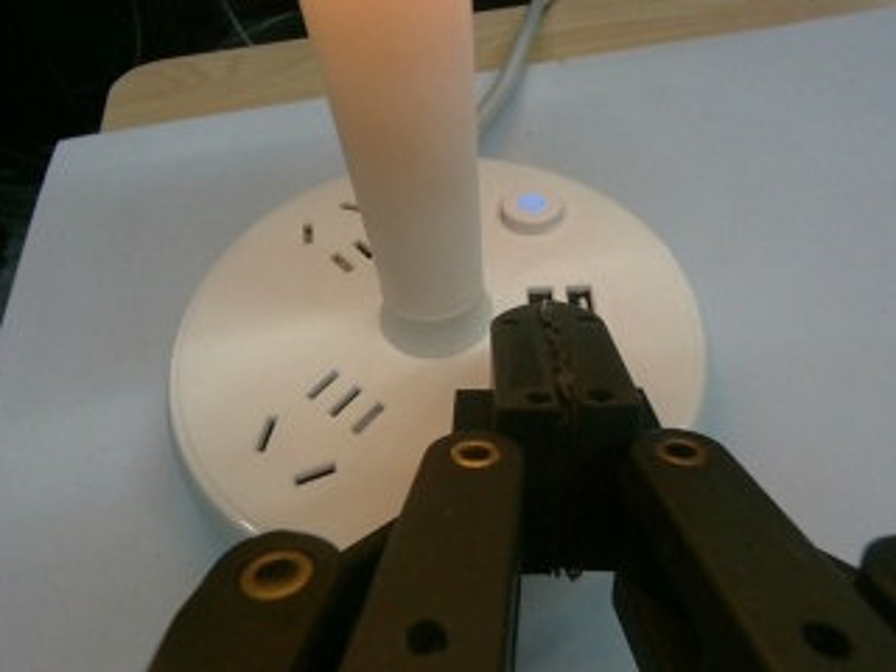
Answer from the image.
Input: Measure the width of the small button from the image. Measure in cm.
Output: 1.4 cm
